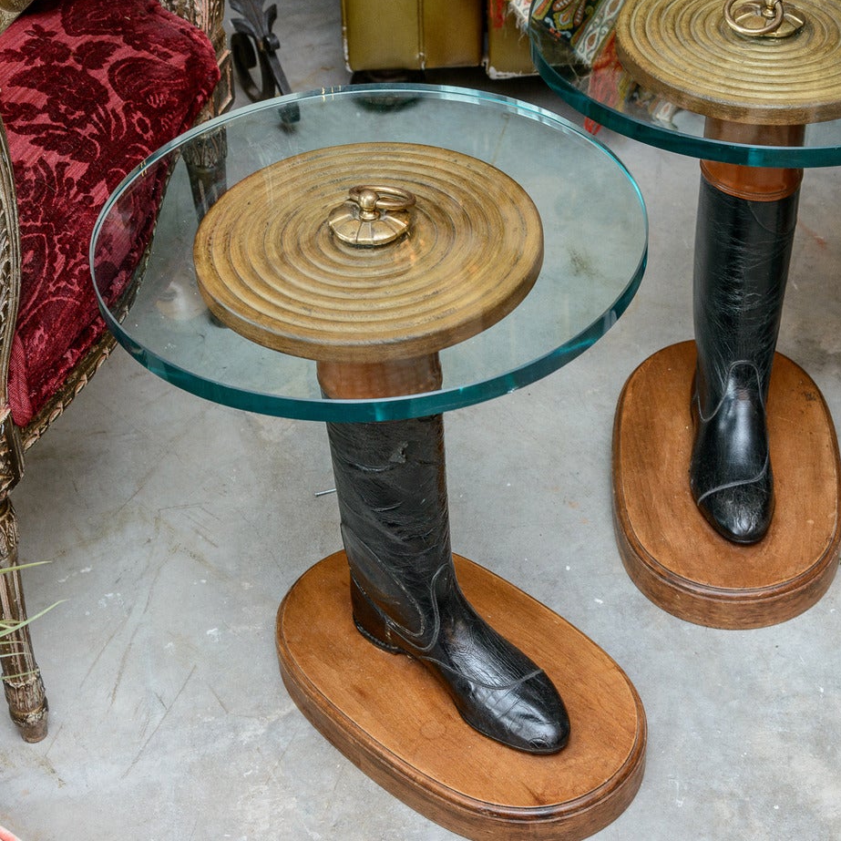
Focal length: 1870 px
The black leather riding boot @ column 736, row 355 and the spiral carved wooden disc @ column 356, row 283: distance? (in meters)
About 0.605 m.

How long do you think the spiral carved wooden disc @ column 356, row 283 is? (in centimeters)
It measures roughly 26.4 cm.

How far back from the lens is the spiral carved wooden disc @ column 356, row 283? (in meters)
The camera is 1.406 m from the spiral carved wooden disc @ column 356, row 283.

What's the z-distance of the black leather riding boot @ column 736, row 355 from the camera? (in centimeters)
About 190.4 cm from the camera.

